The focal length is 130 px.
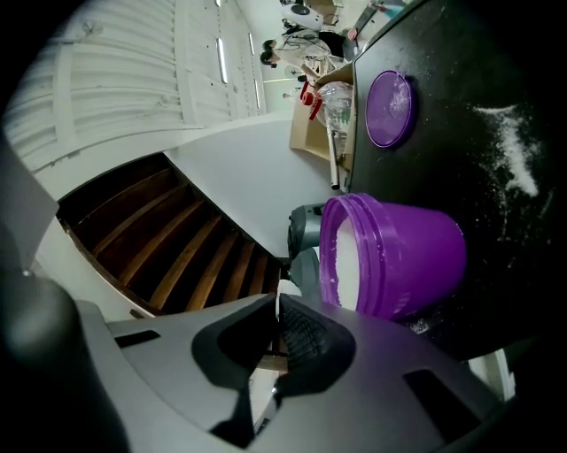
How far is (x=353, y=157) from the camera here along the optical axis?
0.380m

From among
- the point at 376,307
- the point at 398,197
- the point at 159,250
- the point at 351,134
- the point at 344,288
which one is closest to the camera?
the point at 376,307

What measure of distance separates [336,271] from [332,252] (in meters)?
0.033

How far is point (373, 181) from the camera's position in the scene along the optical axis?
293 millimetres

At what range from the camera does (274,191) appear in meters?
1.399

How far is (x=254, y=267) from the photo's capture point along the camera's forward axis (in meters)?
1.668

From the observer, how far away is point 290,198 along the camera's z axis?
143.7cm

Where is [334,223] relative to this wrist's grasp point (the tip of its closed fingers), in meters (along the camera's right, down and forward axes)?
(0.095, -0.064, 0.103)

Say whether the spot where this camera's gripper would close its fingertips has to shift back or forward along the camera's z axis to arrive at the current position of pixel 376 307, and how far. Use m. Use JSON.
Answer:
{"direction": "back", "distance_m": 0.029}

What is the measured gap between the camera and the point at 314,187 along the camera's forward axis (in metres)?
1.349

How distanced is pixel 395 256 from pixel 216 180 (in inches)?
62.43

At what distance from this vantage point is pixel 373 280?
79 mm

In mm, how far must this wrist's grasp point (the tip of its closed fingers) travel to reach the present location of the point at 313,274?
452

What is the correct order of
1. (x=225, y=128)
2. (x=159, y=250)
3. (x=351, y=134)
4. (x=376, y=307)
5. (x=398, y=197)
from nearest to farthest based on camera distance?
(x=376, y=307), (x=398, y=197), (x=351, y=134), (x=159, y=250), (x=225, y=128)

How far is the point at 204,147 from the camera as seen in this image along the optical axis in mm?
1160

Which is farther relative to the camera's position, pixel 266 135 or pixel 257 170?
pixel 257 170

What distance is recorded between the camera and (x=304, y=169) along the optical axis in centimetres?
125.8

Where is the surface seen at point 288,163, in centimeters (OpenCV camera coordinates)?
(7.6, -66.2, 123.5)

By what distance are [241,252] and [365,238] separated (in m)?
1.611

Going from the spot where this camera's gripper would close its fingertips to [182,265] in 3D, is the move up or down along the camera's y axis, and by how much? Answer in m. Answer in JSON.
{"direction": "down", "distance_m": 0.229}

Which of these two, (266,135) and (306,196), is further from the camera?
(306,196)

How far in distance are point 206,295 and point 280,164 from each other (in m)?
1.357

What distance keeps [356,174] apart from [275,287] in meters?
1.621

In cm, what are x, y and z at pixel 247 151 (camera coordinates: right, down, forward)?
(-32.5, -77.5, 118.7)

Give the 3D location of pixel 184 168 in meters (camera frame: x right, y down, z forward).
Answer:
(-1.094, -0.707, 1.257)

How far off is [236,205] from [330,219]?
144.1cm

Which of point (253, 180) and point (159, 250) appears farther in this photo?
point (253, 180)
